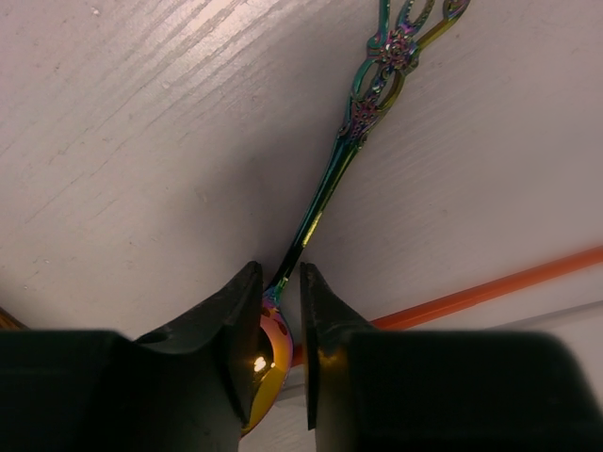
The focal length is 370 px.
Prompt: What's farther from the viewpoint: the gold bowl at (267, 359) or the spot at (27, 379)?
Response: the gold bowl at (267, 359)

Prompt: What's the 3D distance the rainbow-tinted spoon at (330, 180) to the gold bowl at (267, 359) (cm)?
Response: 7.6 cm

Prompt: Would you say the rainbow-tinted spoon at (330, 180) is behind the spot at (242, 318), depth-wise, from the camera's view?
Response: yes

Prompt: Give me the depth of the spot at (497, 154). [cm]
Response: 12.8 cm

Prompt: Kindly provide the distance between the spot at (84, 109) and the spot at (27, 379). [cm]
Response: 11.3 cm

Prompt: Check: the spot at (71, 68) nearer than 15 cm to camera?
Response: yes

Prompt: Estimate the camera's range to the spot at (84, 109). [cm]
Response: 12.1 cm

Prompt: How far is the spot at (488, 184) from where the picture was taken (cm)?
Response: 13.3 cm

